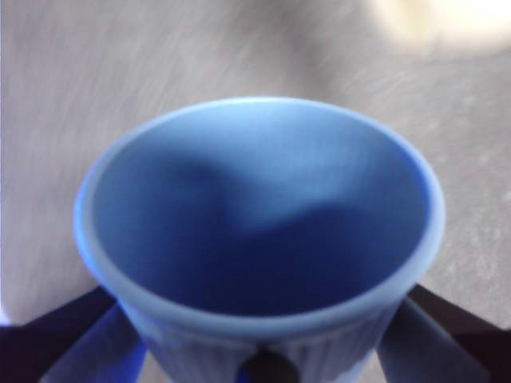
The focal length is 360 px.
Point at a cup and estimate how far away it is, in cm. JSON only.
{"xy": [249, 227], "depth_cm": 12.5}
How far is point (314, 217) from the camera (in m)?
0.12
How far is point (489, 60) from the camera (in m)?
0.39
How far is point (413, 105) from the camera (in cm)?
32.1
